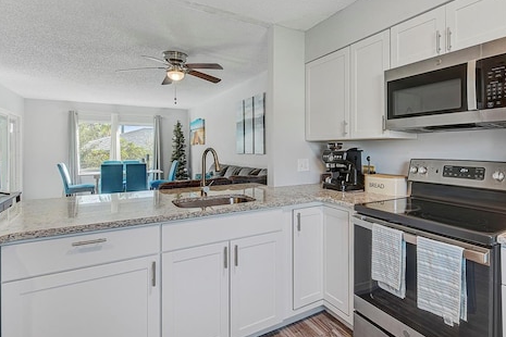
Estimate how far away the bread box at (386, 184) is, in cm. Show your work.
Opposite edges: (364, 183), (407, 187)
True size ≈ 32.5 cm
Size in the image = √((407 − 364)² + (187 − 183)²) = 43 px
Focal length ≈ 290 px
Depth = focal length × true size ÷ size in the image = 290 × 32.5 ÷ 43 = 219.2 cm
